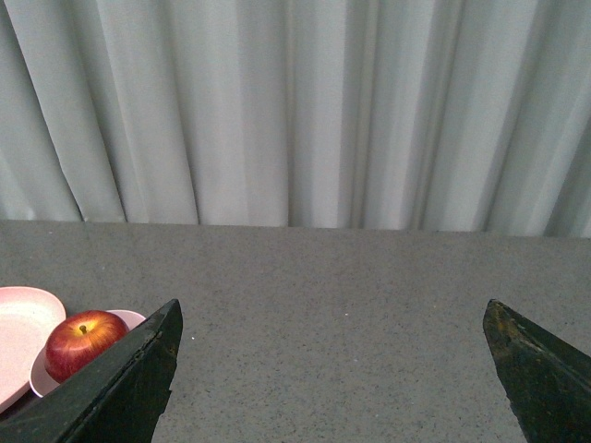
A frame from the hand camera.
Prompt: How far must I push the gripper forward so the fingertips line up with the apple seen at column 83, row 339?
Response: 17.4 centimetres

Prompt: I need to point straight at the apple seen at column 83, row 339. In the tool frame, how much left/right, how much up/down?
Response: 21.4 centimetres to the left and 20.2 centimetres down

